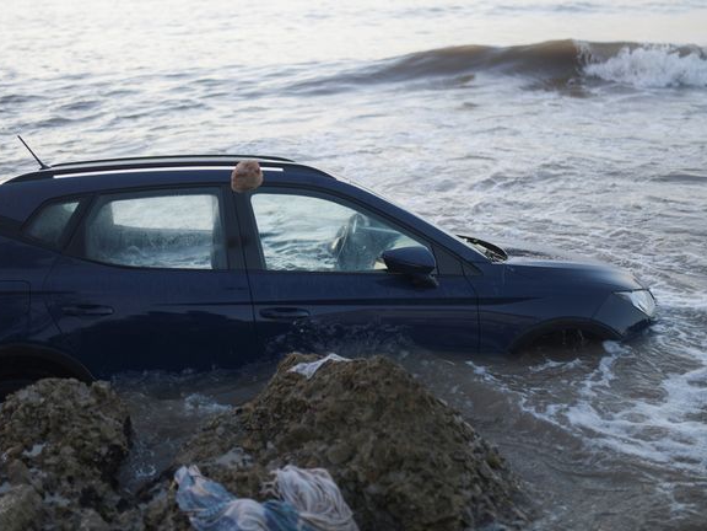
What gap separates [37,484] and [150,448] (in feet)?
3.61

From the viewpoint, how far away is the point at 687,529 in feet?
14.9

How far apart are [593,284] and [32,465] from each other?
352 cm

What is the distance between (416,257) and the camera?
544 cm

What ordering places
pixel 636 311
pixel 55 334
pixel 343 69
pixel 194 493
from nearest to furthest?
pixel 194 493, pixel 55 334, pixel 636 311, pixel 343 69

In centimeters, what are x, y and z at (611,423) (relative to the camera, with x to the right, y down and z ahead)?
(149, 91, 557)

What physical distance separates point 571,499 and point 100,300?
107 inches

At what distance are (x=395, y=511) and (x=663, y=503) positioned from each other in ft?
5.11

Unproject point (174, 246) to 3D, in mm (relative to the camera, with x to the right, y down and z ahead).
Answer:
(-1036, -110, 5495)

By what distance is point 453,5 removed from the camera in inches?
1381

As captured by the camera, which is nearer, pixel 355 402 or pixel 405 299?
pixel 355 402

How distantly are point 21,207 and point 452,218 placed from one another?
6145 mm

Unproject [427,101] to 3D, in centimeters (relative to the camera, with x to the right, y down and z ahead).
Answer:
(147, -325, 1896)

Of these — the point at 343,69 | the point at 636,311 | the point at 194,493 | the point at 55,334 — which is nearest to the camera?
the point at 194,493

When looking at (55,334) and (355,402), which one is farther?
(55,334)

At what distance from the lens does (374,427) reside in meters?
4.21

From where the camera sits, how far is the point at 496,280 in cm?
577

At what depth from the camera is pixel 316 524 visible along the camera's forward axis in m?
3.70

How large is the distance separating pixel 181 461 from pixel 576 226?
6.74 metres

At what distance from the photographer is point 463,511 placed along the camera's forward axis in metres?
4.01

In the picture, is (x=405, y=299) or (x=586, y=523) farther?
(x=405, y=299)

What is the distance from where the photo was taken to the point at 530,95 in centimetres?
1962

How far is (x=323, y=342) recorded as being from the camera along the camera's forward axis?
5.56m
